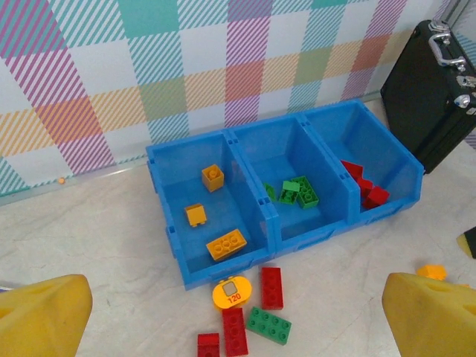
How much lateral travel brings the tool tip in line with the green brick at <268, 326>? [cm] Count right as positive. 5.3
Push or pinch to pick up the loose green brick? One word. Pinch
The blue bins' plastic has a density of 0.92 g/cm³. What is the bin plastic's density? The bin plastic's density is 0.92 g/cm³.
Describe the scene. Three joined blue bins sit on a pale surface, holding toy bricks sorted into orange, green and red. More bricks and a round orange piece lie in front of them. A black case stands to the right, with a colourful checked backdrop behind.
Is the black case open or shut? Shut
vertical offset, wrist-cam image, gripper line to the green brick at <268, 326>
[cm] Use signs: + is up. -32.1
